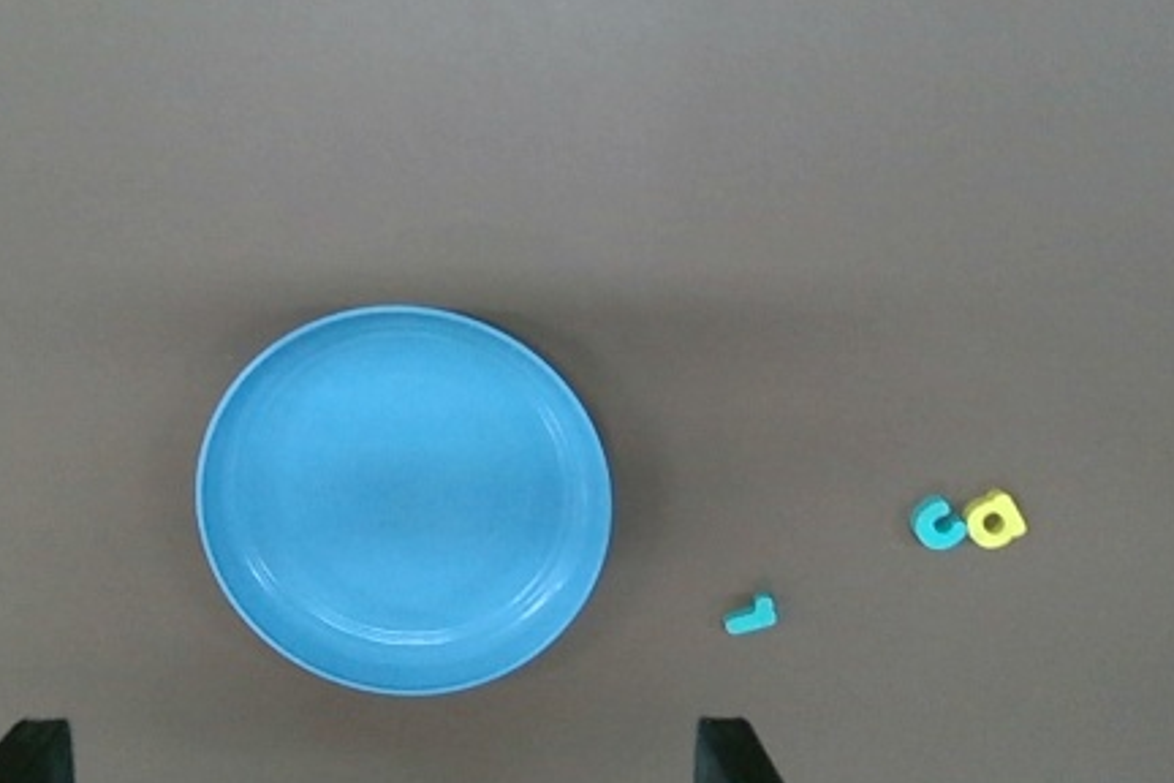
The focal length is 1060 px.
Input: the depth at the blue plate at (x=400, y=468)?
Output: 51.5 cm
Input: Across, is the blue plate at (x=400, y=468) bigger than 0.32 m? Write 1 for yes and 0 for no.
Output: 0
